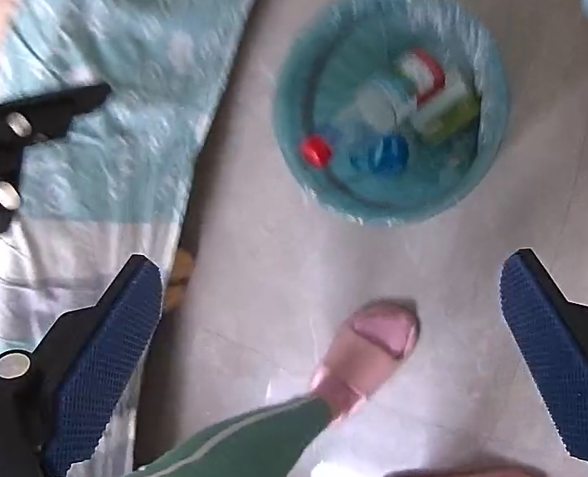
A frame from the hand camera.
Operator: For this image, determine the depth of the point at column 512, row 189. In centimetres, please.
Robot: The camera is 64.3 centimetres from the point at column 512, row 189.
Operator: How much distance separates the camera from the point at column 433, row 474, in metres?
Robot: Estimated at 0.724 metres.
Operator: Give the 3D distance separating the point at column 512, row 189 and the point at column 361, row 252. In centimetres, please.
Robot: roughly 23.6 centimetres
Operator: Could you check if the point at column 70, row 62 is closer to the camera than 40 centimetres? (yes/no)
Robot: No
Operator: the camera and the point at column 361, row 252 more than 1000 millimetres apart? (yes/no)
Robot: No
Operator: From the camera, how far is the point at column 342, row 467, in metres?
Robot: The depth is 0.790 metres.
